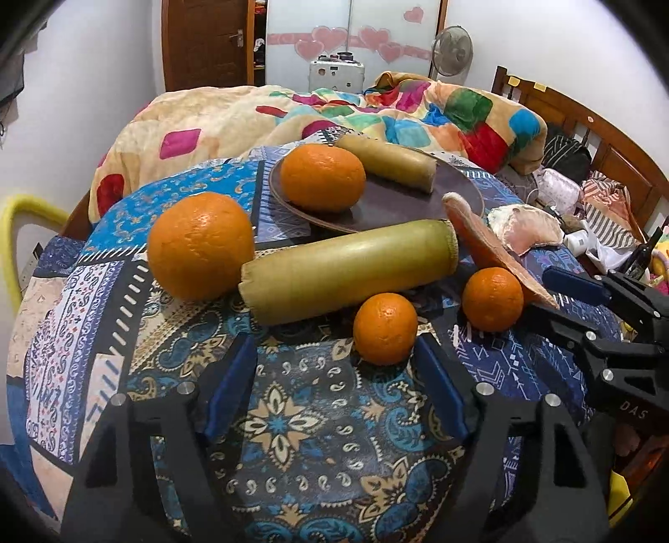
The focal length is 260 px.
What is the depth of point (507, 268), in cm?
12.3
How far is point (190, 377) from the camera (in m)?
0.104
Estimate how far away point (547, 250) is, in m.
0.194
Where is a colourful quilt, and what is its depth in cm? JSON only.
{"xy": [184, 129], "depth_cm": 43.3}
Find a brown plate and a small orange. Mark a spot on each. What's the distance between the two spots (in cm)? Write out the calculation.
Brown plate: pixel (386, 202), depth ≈ 21.2 cm
Small orange: pixel (386, 321), depth ≈ 10.4 cm
Difference in the image plane ≈ 8.2 cm
Depth difference = 21.2 - 10.4 = 10.8 cm
Straight-line distance = sqrt(difference in the image plane^2 + depth difference^2) = sqrt(8.2^2 + 10.8^2) = 13.6 cm
